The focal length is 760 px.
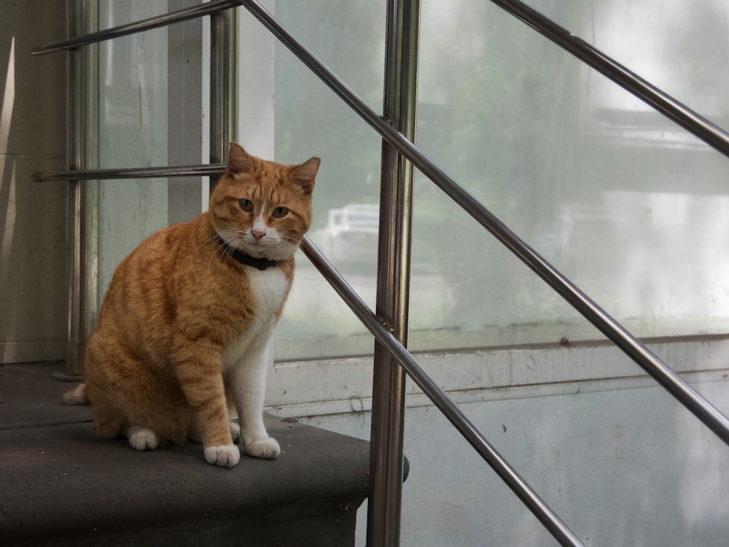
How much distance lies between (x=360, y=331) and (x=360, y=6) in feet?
3.48

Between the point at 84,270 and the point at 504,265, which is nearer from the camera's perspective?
the point at 84,270

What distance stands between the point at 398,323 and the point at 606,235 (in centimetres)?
229

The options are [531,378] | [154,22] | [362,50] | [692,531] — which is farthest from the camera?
[692,531]

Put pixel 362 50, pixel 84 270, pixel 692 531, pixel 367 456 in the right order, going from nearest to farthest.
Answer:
1. pixel 367 456
2. pixel 84 270
3. pixel 362 50
4. pixel 692 531

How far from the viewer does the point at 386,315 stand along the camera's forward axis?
112 cm

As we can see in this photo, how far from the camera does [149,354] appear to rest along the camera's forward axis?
129 centimetres

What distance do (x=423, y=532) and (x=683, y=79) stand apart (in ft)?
7.39

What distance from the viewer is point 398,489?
44.9 inches

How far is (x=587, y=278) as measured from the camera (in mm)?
3148

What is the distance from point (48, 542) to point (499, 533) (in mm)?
2275

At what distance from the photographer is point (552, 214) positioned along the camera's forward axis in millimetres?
3008

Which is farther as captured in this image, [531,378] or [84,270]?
[531,378]

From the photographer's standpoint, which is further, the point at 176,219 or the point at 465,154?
the point at 465,154

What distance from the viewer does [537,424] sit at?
2990 mm

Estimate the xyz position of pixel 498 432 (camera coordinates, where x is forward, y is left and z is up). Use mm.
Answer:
(2889, -510, -605)

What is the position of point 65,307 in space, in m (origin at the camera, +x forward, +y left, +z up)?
(2.36, 0.93, -0.11)

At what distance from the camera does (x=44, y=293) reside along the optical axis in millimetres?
2416

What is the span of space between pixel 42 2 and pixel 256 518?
6.21 ft

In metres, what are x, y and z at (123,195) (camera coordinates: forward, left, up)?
(2.10, 0.67, 0.22)

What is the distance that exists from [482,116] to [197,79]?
1.29m

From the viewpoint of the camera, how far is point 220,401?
1247mm

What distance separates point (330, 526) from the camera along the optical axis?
1255 mm
